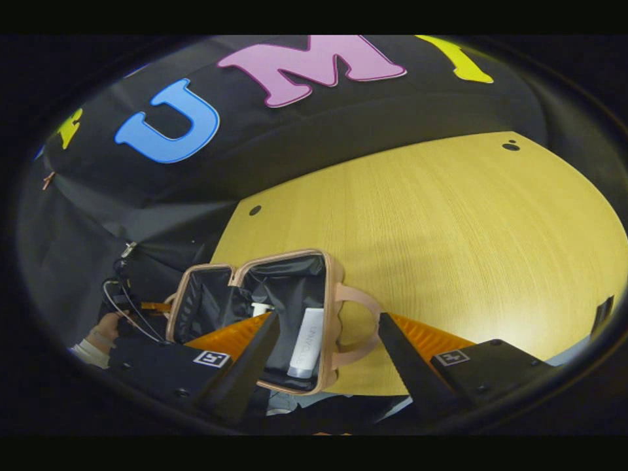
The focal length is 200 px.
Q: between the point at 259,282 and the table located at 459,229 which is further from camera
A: the point at 259,282
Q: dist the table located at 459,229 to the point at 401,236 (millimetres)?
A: approximately 119 mm
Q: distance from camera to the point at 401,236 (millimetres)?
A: approximately 335 mm
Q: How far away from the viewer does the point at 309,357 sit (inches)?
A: approximately 9.7 in
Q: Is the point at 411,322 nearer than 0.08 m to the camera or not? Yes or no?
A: no
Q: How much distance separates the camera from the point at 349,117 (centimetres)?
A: approximately 45.2 cm
